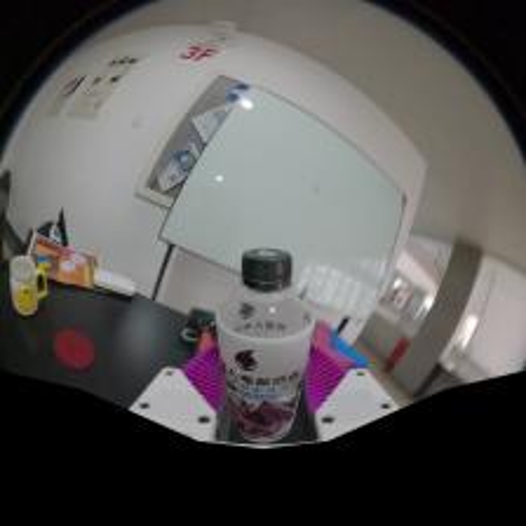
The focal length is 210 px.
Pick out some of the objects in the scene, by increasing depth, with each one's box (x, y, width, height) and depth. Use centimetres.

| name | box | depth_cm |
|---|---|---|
| white eraser | [94, 270, 42, 26] | 41.7 |
| white whiteboard | [160, 87, 244, 230] | 85.1 |
| gray bulletin board | [136, 75, 108, 134] | 101.3 |

